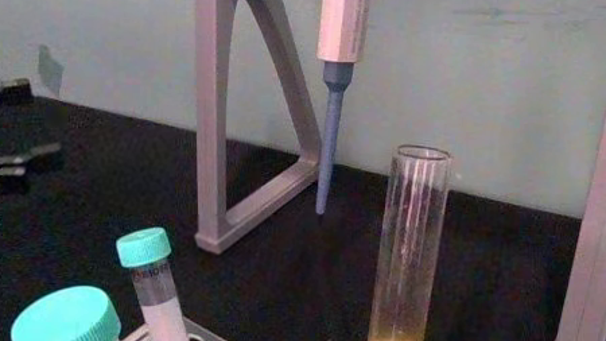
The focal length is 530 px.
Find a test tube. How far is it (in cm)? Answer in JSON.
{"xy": [418, 189], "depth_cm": 14.8}
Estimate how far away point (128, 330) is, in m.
0.36
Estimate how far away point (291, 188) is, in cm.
49.5
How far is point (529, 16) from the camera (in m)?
0.39
